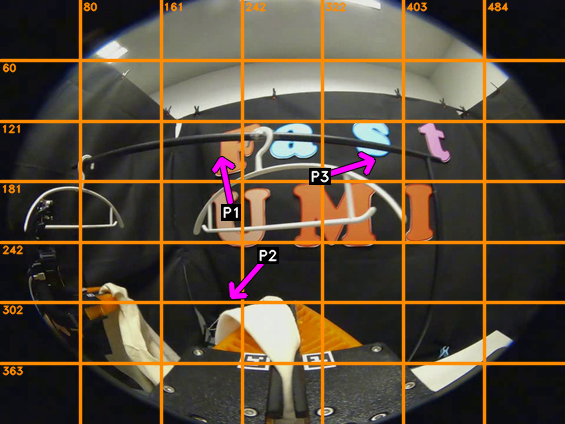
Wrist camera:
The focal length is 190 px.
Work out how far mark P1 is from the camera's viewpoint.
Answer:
About 99.8 cm
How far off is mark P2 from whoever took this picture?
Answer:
About 88.2 cm
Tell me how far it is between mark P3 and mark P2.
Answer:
About 107.8 cm
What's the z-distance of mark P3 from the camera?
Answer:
About 84.6 cm
